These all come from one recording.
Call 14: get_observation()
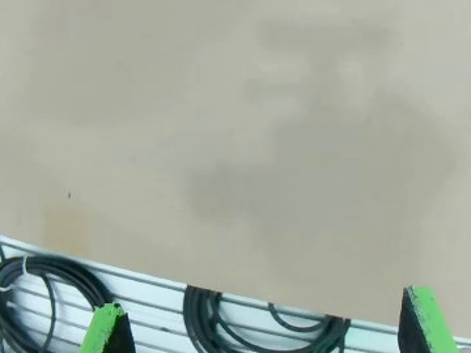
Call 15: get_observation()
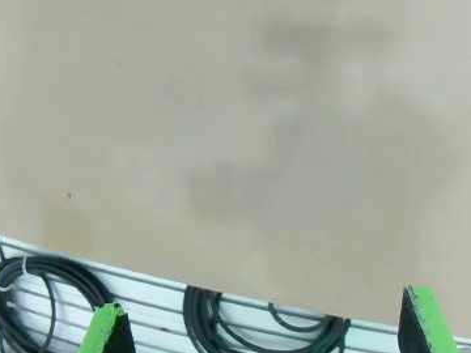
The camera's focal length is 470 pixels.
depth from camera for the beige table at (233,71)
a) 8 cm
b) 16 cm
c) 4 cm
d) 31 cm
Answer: d)
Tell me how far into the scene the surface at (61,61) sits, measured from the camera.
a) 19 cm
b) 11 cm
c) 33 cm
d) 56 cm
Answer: c)
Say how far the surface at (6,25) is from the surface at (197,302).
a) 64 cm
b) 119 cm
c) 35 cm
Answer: c)
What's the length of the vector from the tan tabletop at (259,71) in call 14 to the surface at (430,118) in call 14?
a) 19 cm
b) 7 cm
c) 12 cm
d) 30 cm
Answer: c)
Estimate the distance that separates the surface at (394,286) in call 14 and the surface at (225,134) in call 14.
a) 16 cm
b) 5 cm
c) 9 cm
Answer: a)
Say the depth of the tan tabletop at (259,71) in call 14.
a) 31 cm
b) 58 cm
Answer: a)
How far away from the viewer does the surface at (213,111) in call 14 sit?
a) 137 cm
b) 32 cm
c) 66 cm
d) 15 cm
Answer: b)
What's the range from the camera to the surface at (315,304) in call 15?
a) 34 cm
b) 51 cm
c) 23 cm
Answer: a)
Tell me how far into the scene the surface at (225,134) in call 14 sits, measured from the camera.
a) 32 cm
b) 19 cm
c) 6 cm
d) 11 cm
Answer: a)
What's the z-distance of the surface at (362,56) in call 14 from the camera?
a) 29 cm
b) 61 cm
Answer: a)
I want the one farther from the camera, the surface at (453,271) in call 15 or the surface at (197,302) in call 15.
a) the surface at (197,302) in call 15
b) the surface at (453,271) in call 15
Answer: a)
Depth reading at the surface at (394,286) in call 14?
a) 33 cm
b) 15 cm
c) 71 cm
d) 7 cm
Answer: a)
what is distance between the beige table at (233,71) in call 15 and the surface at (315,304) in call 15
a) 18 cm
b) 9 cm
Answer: a)
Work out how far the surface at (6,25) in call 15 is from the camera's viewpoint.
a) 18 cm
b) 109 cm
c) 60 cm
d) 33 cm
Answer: d)
